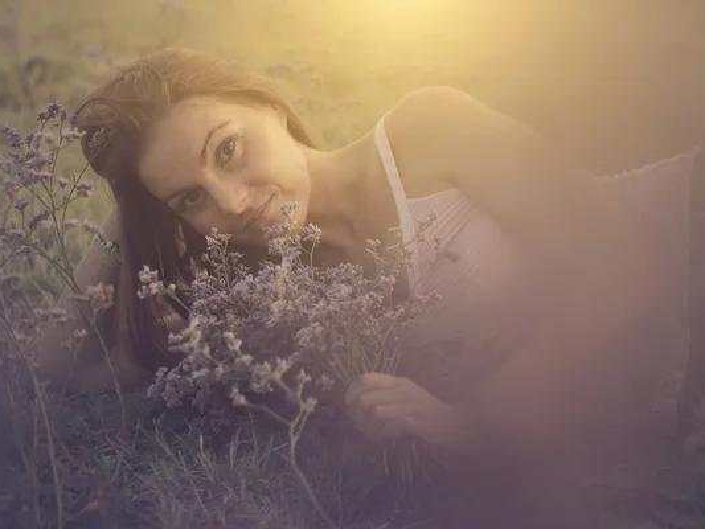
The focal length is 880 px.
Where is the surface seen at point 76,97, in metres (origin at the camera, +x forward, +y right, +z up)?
(2.25, -0.70, 0.42)

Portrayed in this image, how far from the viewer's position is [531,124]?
2213 mm

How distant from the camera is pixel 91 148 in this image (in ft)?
7.30

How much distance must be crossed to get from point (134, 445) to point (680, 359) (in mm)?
1354

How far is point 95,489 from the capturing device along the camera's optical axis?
2.06 metres

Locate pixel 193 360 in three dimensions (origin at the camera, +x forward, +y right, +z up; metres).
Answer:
(1.97, -0.35, -0.21)

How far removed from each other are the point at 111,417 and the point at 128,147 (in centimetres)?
67

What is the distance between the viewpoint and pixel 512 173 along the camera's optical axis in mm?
2153

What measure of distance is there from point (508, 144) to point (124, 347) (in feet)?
3.60

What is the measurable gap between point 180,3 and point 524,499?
4.87ft

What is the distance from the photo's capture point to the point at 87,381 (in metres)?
2.25

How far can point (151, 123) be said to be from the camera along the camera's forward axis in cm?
219

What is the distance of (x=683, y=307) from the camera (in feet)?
7.20

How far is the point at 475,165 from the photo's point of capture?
2.17m

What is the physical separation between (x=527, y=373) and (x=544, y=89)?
72 cm

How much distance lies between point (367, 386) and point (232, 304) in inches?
14.7

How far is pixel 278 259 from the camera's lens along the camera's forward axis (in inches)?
86.9

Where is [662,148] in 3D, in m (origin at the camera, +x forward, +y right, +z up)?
(2.30, 0.81, 0.30)
